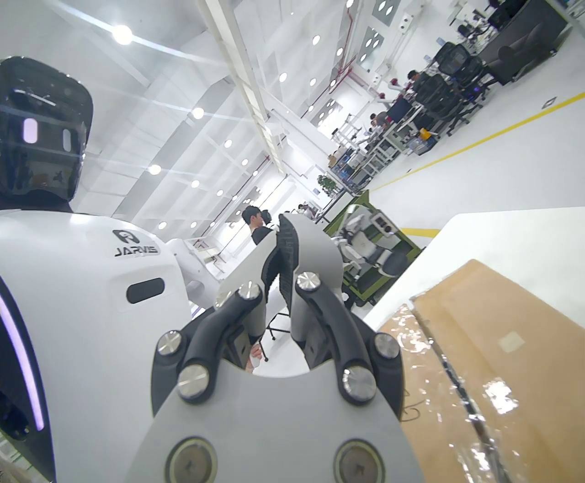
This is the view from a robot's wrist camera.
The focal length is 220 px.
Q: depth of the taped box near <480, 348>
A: 21.9 cm.
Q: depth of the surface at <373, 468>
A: 4.3 cm.
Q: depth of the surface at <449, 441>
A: 18.5 cm.
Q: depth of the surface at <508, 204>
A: 132.7 cm.
